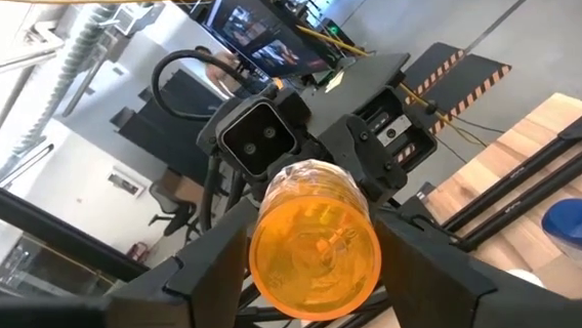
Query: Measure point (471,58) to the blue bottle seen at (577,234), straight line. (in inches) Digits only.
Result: 97.9
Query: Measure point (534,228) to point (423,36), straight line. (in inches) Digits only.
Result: 122.0
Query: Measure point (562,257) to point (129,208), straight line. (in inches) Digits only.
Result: 190.3
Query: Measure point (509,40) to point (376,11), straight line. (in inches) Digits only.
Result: 111.8
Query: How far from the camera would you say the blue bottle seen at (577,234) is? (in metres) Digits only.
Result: 0.294
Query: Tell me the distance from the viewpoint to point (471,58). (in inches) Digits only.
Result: 94.6
